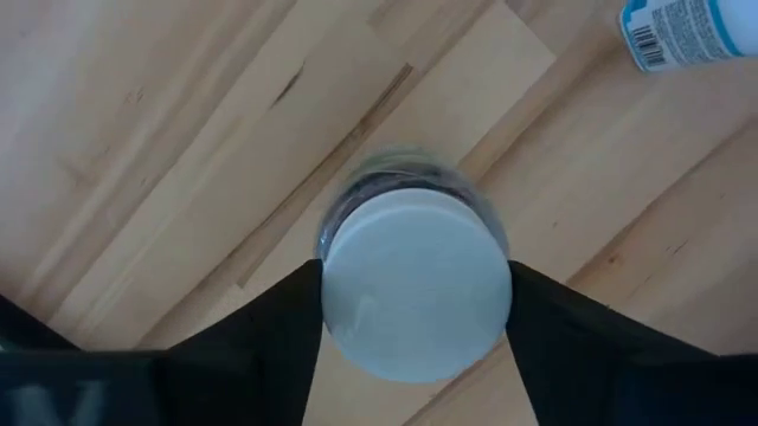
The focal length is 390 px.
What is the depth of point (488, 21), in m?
0.185
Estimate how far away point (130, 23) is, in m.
0.188
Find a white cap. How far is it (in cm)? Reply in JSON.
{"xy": [417, 290], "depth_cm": 9.2}
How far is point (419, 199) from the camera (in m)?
0.093
